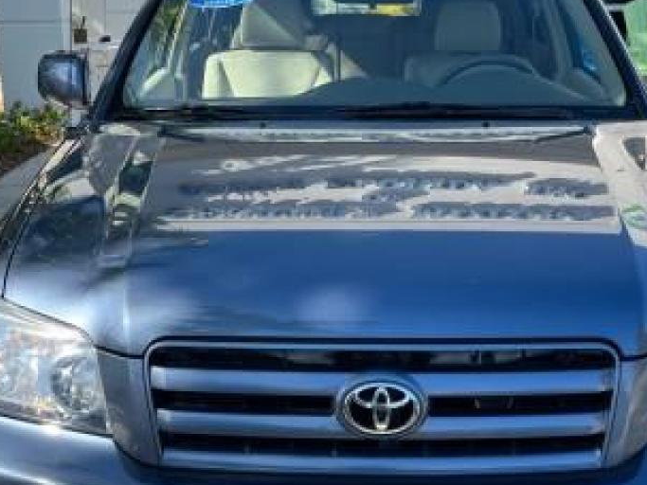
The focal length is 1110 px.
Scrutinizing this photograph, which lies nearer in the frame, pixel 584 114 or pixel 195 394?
pixel 195 394

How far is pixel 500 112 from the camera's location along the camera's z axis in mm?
3467

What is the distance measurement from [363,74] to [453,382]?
1709mm

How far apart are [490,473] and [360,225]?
62 centimetres

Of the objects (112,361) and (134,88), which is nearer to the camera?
(112,361)

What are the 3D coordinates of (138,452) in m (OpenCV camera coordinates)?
(-0.39, 0.44, 2.33)

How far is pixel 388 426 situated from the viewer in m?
2.26

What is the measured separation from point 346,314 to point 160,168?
956 millimetres

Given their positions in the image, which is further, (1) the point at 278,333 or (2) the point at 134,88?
(2) the point at 134,88

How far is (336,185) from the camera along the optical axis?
2.79m

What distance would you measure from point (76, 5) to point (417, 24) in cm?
988

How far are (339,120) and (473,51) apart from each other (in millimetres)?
641

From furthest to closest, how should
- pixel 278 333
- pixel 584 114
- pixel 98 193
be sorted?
pixel 584 114, pixel 98 193, pixel 278 333

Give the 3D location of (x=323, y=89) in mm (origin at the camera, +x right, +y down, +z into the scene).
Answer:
(0, -509, 3667)

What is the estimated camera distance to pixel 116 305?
236cm

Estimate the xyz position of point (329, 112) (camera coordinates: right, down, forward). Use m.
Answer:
(0.02, -0.41, 3.51)

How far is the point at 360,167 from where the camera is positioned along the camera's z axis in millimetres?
2944

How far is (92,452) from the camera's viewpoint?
7.68 ft

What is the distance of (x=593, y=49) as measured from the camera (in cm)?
382

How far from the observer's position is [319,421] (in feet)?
7.47

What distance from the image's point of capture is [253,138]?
3263 millimetres

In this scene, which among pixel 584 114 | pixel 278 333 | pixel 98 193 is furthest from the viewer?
pixel 584 114

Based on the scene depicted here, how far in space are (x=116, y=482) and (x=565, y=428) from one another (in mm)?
929
